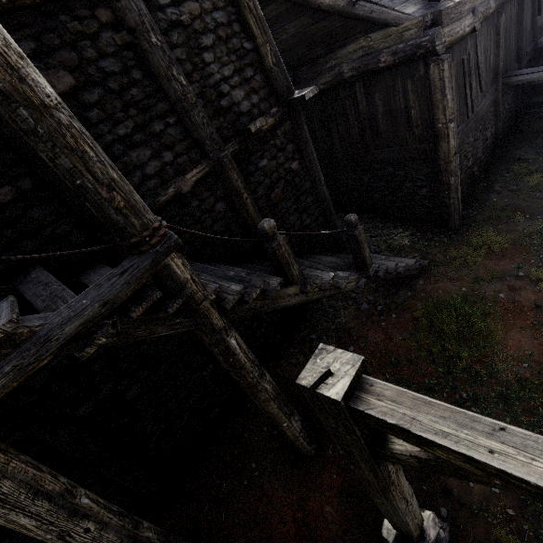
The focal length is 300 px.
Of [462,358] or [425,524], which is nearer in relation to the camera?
[425,524]

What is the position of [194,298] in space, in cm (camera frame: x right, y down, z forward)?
(-90, 32, 353)

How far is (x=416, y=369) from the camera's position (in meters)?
6.38

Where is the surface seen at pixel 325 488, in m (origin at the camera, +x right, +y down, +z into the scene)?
(0.99, 3.99, 5.30)

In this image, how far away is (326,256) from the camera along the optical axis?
7980mm

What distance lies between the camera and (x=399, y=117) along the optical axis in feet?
27.6

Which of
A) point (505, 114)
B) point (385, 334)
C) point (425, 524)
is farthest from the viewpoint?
point (505, 114)

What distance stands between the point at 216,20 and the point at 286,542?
9305 millimetres

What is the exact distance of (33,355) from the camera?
257cm

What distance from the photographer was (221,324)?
3.85 meters

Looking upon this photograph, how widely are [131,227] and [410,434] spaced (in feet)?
9.41

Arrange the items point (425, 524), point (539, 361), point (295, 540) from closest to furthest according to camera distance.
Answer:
point (425, 524) < point (295, 540) < point (539, 361)

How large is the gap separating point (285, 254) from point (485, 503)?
16.1ft

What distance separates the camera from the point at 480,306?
274 inches

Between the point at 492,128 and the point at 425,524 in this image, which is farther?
the point at 492,128

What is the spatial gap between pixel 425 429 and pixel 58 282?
423cm

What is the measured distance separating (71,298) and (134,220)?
1337 mm

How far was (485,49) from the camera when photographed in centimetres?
928

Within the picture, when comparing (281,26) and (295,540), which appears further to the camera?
(281,26)

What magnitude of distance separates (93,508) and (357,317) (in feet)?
21.3

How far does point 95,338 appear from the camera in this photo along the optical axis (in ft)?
9.42

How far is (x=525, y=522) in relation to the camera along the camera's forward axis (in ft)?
13.0

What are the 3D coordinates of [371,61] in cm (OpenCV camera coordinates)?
(268, -557, 805)
